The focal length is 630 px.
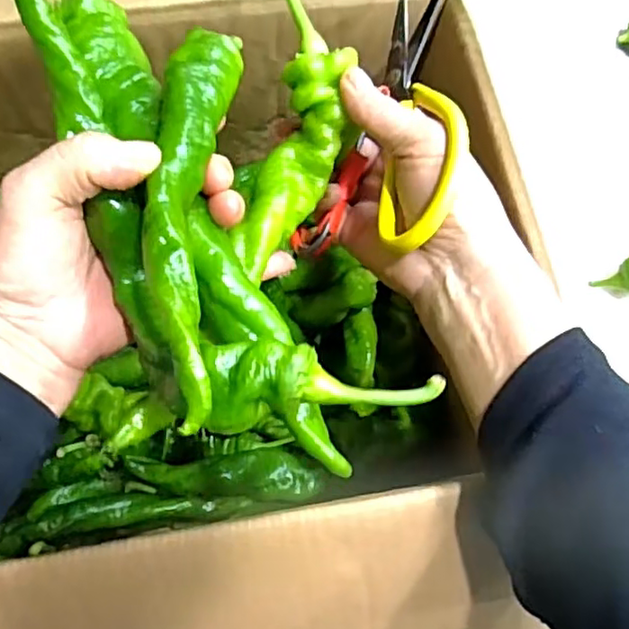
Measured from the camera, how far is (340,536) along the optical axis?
0.977ft

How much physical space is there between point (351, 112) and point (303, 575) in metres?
0.226

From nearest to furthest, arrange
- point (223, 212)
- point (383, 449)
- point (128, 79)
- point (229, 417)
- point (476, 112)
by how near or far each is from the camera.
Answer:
point (229, 417) < point (223, 212) < point (128, 79) < point (476, 112) < point (383, 449)

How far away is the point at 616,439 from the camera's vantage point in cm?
25.9

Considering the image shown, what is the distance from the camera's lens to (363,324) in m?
0.530

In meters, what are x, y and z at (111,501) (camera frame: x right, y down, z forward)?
(-0.158, 0.145, 0.484)

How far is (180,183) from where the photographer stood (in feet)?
0.808

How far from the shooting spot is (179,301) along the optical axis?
0.223 m

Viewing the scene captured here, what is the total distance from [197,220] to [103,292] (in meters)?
0.052

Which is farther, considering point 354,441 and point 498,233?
point 354,441

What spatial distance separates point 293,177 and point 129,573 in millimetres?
204

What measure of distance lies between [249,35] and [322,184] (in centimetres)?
13.4

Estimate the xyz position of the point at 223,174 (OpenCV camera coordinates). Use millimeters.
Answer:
(-39, -60, 267)

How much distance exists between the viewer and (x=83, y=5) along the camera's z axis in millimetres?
312

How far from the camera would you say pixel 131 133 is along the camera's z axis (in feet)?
0.899

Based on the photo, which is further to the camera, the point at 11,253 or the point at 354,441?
the point at 354,441

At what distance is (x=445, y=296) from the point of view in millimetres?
299

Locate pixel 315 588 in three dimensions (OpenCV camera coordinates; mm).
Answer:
(0, 135, 309)

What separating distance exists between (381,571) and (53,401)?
0.576 ft

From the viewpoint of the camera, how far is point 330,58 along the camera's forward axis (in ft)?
1.025

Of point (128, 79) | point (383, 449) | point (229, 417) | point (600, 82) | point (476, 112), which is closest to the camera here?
point (229, 417)

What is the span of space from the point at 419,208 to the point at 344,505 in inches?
5.65

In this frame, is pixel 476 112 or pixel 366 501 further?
pixel 476 112
